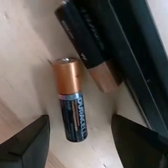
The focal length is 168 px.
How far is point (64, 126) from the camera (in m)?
0.10
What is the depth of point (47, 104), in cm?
10.1
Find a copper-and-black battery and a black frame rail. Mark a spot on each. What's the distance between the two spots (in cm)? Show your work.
Copper-and-black battery: pixel (71, 97), depth ≈ 8.8 cm
Black frame rail: pixel (142, 67), depth ≈ 7.8 cm
Offset across the image ≈ 3.6 cm
Depth offset = 8.8 − 7.8 = 1.0 cm
Straight-line distance = √(offset across the image² + depth offset²) = √(3.6² + 1.0²) = 3.7 cm
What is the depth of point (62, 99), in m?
0.09
